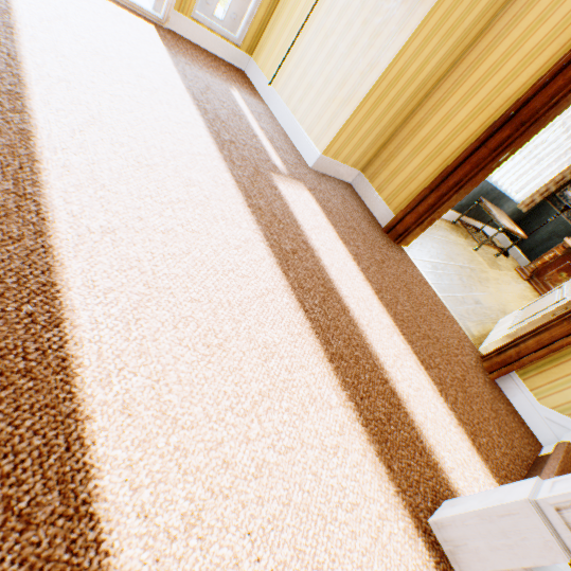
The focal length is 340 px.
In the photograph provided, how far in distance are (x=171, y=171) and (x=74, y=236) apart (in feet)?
2.62

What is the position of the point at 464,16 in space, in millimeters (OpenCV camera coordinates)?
(1361, -2039, 2715)

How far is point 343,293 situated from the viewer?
2.18 meters

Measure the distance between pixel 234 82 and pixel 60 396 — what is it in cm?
358

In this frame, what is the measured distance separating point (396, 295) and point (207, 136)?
1.83 meters

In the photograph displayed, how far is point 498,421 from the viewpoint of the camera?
2348 millimetres

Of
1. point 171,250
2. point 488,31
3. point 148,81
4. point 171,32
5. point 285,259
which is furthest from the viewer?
point 171,32

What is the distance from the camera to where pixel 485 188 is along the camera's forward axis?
17.7ft

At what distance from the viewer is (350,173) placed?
3630mm

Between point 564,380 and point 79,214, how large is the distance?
10.5 feet

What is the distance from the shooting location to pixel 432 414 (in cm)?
192

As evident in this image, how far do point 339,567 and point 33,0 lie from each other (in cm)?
341

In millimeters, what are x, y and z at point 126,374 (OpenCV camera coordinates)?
(-504, 285, 1053)

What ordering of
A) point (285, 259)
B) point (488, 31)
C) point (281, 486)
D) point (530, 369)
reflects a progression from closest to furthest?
point (281, 486) → point (285, 259) → point (530, 369) → point (488, 31)

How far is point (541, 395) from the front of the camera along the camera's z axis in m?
2.54

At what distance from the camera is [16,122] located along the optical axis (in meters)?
1.46

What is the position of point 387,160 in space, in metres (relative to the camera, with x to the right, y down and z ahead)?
(1.02, -1.24, 3.48)

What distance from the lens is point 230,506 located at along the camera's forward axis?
3.22 ft

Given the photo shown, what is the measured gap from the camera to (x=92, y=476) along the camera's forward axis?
838mm

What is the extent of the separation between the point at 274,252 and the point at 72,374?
49.9 inches

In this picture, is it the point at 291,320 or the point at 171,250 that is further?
the point at 291,320

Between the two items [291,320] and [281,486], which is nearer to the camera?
[281,486]
